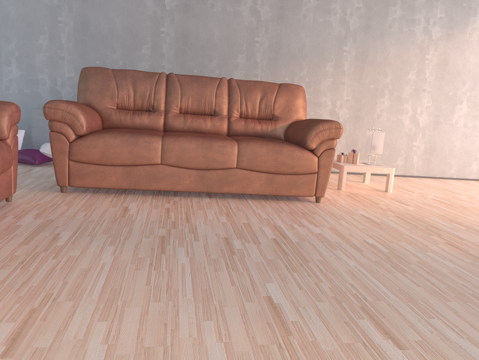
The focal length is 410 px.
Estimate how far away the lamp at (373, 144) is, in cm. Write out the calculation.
Edge pixels: (378, 127), (374, 165)
Physical span ≈ 37.8 cm
Span in pixels = sqrt((378 - 374)^2 + (165 - 127)^2) = 38 px
Depth = focal length * physical span / span in pixels = 410 * 37.8 / 38 = 407.8 cm
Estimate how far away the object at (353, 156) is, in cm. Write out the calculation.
Edge pixels: (353, 149), (353, 164)
Physical span ≈ 14.7 cm
Span in pixels = 164 - 149 = 15 px
Depth = focal length * physical span / span in pixels = 410 * 14.7 / 15 = 401.8 cm
